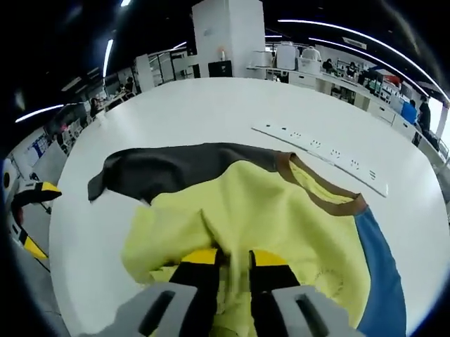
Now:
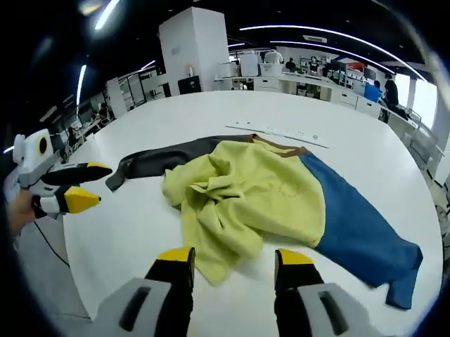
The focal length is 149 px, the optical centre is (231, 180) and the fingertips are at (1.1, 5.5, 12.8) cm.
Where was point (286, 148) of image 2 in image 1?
[338, 193]
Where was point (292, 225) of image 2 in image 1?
out of view
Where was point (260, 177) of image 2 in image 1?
[290, 260]
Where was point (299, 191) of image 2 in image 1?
[340, 295]
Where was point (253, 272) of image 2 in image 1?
out of view
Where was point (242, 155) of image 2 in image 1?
[267, 207]
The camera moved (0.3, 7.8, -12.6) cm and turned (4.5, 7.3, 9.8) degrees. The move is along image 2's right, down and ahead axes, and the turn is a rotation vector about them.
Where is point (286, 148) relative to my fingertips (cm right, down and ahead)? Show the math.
Same point in image 1: (338, 193)
Lens distortion: noticeable, but triangulation still works here
Without the rotation = (338, 193) rotated by (-4.5, -7.3, -9.8) degrees = (314, 188)
Parallax in y = 188 - 148 = 40 px
Pixels from centre = 188 - 180 = 8 px
Depth = (focal length * move down - pixels from centre * move ahead) / parallax = (149 * 7.8 - 8 * (-12.6)) / 40 = (1162.2 - (-100.8)) / 40 = 1263 / 40 = 31.6 cm
Right of the camera ≈ 12.5 cm
Down from the camera ≈ -7.3 cm
From the fingertips = (right, down, depth) - fingertips = (12.5, -7.3, 31.6) - (1.1, 5.5, 12.8) = (11.4, -12.8, 18.8) cm
Would the fingertips close on that exact spot? no
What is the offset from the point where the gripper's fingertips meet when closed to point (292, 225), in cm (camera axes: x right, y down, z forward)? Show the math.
Same point in image 1: out of view, so can't triangulate
Depth ≈ 17.2 cm
Right of the camera ≈ 7.8 cm
Down from the camera ≈ 5.7 cm
From the fingertips = (right, down, depth) - fingertips = (7.8, 5.7, 17.2) - (1.1, 5.5, 12.8) = (6.7, 0.2, 4.4) cm
Would the fingertips close on that exact spot? no
